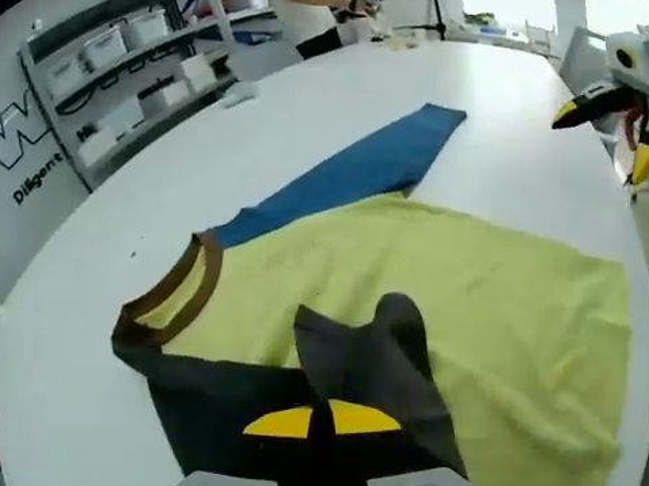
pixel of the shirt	<482, 300>
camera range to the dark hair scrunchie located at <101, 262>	no dark hair scrunchie in this image
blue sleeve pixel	<353, 164>
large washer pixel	no large washer in this image
